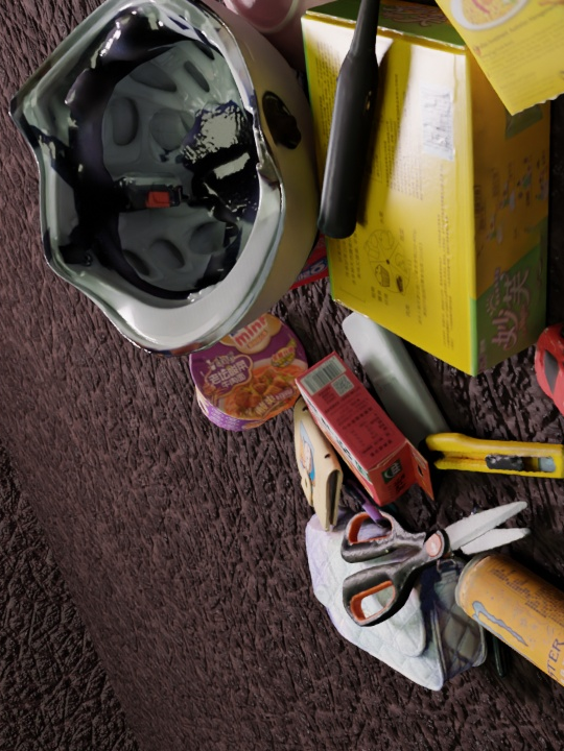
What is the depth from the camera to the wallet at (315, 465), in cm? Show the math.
Edges: (301, 399), (327, 530)
Real size parallel to the image plane ≈ 13.1 cm
Size in the image = √((327 − 301)² + (530 − 399)²) = 134 px
Focal length ≈ 960 px
Depth = focal length × real size ÷ size in the image = 960 × 13.1 ÷ 134 = 93.9 cm
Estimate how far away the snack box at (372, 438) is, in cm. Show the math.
Edges: (321, 359), (432, 498)
Real size parallel to the image plane ≈ 15.1 cm
Size in the image = √((432 − 321)² + (498 − 359)²) = 178 px
Depth = focal length × real size ÷ size in the image = 960 × 15.1 ÷ 178 = 81.4 cm
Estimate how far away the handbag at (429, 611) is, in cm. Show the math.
Edges: (304, 536), (487, 656)
Real size parallel to the image plane ≈ 20.5 cm
Size in the image = √((487 − 304)² + (656 − 536)²) = 219 px
Depth = focal length × real size ÷ size in the image = 960 × 20.5 ÷ 219 = 89.9 cm
